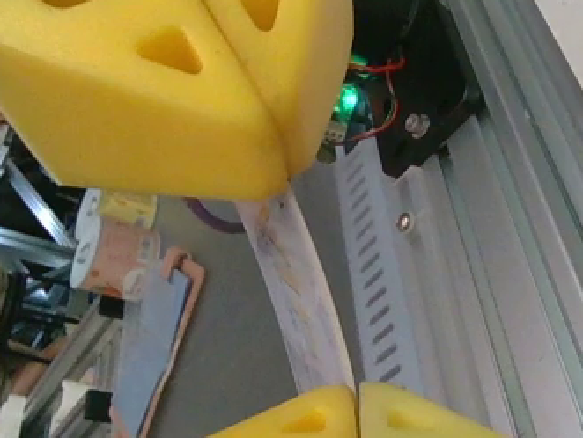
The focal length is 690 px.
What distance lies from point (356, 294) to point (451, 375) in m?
0.09

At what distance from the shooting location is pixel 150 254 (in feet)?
2.29

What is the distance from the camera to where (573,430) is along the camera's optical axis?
229 mm

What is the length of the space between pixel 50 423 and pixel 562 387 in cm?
76.9

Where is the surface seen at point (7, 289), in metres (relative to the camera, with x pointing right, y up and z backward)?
(-1.188, -0.292, -3.040)

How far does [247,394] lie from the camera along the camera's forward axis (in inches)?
17.62

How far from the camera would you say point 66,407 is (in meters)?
0.76

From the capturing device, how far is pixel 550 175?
271 millimetres

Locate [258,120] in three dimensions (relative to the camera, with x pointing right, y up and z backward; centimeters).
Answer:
(-0.3, 1.0, -7.1)

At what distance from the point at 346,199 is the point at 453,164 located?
94 millimetres

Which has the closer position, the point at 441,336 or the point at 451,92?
the point at 441,336

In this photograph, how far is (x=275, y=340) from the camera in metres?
0.43

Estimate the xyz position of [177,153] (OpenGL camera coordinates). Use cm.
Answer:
(-1.3, 0.7, -7.8)

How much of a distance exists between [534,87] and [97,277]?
0.50 meters

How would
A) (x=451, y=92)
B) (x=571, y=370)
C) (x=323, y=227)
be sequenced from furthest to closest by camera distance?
(x=323, y=227), (x=451, y=92), (x=571, y=370)

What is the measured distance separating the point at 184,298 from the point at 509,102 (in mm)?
348

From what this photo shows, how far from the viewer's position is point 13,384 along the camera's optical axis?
3151mm

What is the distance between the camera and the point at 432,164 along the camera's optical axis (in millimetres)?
346

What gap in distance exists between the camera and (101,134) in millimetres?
80

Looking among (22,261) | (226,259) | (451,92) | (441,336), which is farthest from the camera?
(22,261)

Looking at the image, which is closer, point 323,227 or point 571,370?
point 571,370

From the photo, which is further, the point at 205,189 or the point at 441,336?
the point at 441,336

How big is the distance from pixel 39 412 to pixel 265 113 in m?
0.92
